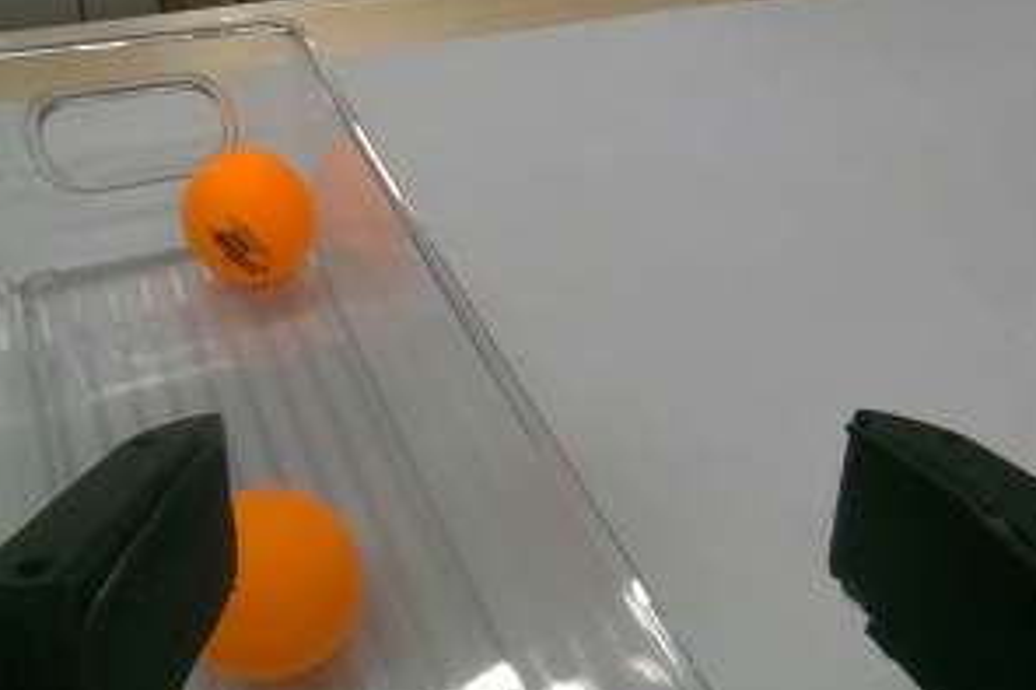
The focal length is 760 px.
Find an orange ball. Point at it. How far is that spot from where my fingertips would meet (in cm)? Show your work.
Where the fingertips would meet: at (523, 457), depth ≈ 11.4 cm
Orange ball: at (250, 201), depth ≈ 21.7 cm
Forward = object depth − fingertip depth = 21.7 − 11.4 = 10.3 cm
Right of the fingertips ≈ -6.9 cm
Down from the fingertips ≈ -6.6 cm
Straight-line distance = √(forward² + right² + down²) = √(10.3² + (-6.9)² + (-6.6)²) = 14.0 cm
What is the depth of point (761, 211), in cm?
30.0
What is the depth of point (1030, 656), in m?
0.065
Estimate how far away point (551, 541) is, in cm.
20.4
